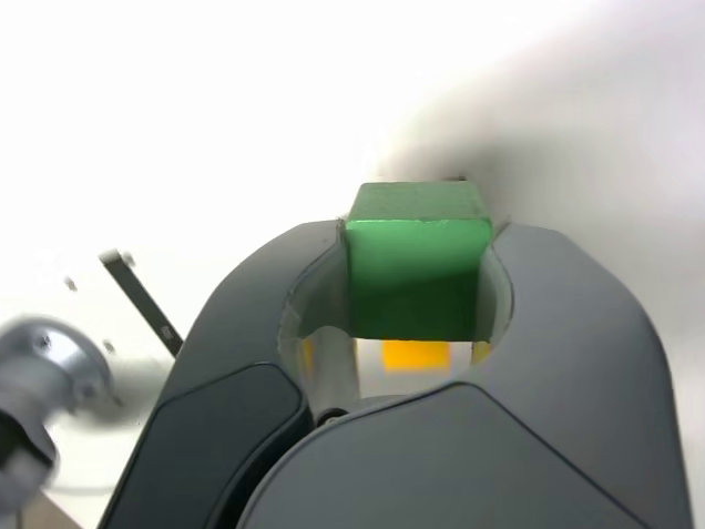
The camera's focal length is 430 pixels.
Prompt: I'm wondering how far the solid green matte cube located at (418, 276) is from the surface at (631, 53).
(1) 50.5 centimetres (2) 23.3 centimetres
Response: (2)

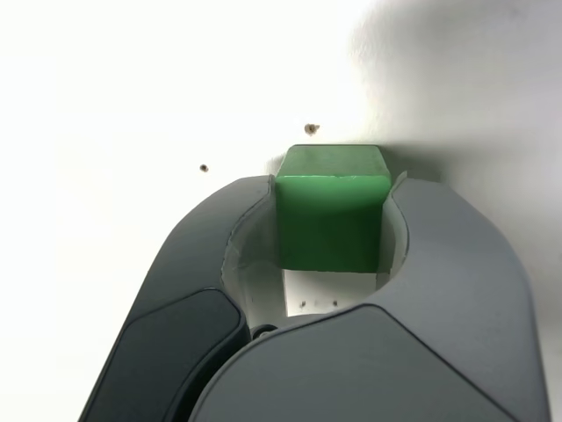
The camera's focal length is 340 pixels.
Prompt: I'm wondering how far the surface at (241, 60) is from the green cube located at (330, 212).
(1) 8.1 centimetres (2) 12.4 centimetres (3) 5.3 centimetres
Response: (1)

